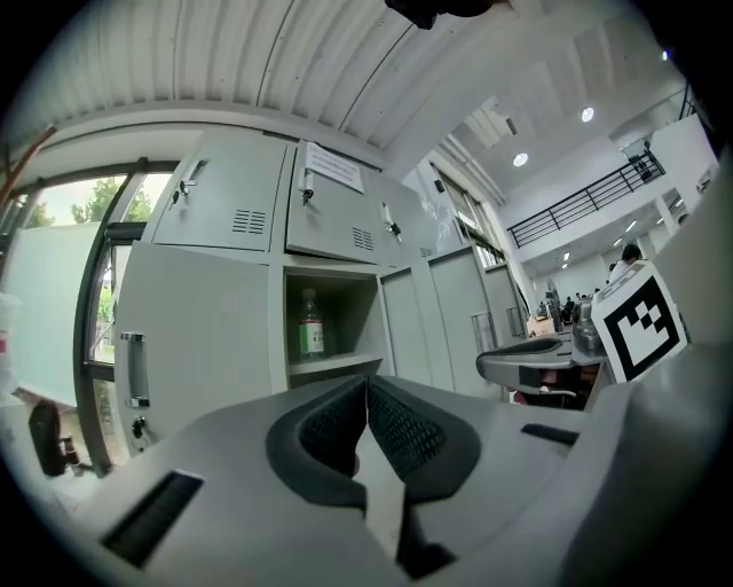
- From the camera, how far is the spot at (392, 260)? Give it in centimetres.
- Approximately 53 cm
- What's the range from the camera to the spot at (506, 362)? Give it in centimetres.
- Approximately 13 cm
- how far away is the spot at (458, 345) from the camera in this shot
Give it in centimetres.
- Approximately 34 cm
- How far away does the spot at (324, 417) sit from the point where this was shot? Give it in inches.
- Approximately 3 in
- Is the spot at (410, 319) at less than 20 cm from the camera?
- Nope
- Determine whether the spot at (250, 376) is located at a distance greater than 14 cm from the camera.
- Yep
